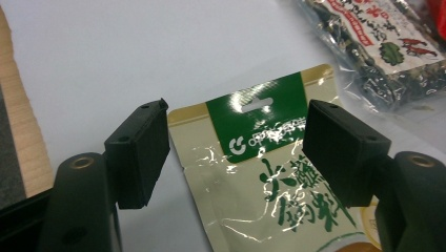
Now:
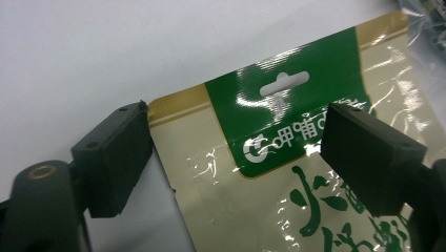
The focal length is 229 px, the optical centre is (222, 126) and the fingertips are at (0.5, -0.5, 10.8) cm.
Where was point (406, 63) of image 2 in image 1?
[335, 94]
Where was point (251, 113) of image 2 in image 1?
[236, 122]
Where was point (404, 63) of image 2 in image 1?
[334, 94]
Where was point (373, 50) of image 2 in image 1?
[313, 86]
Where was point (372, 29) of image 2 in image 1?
[311, 74]
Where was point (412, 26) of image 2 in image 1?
[348, 77]
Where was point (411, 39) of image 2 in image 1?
[347, 84]
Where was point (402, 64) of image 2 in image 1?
[332, 95]
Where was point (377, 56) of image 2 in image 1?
[315, 90]
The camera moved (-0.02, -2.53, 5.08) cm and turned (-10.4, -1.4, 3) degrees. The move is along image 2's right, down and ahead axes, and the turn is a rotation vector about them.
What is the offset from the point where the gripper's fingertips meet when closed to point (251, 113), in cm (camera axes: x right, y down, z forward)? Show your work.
Match in image 1: (236, 122)
Lens distortion: small
With the camera's turn undone = (236, 122) rotated by (10.4, 1.4, -3) degrees = (241, 79)
Parallax in y = 79 − 113 = -34 px
Pixels from centre = 79 − 126 = -47 px
Depth = (focal length × move down − pixels from centre × move ahead) ÷ parallax = (229 × (-2.53) − (-47) × 5.08) ÷ (-34) = (-579.37 − (-238.76)) ÷ (-34) = -340.61 ÷ (-34) = 10.0 cm
Right of the camera = (x − centre x) × depth ÷ focal length = (251 − 222) × 10.0 ÷ 229 = 1.3 cm
Down from the camera = (y − centre y) × depth ÷ focal length = (113 − 126) × 10.0 ÷ 229 = -0.6 cm
From the fingertips = (right, down, depth) − fingertips = (1.3, -0.6, 10.0) − (0.5, -0.5, 10.8) = (0.8, -0.1, -0.8) cm
Between the fingers? yes
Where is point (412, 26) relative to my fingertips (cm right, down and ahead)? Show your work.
Match in image 1: (348, 77)
Lens distortion: small
With the camera's turn undone = (348, 77) rotated by (10.4, 1.4, -3) degrees = (359, 23)
Parallax in x = 359 − 412 = -53 px
Pixels from centre = 359 − 222 = 137 px
Depth = (focal length × move right − pixels from centre × move ahead) ÷ parallax = (229 × (-0.02) − 137 × 5.08) ÷ (-53) = (-4.58 − 695.96) ÷ (-53) = -700.54 ÷ (-53) = 13.2 cm
Right of the camera ≈ 11.1 cm
Down from the camera ≈ -5.8 cm
From the fingertips = (right, down, depth) − fingertips = (11.1, -5.8, 13.2) − (0.5, -0.5, 10.8) = (10.6, -5.3, 2.4) cm
Between the fingers? no
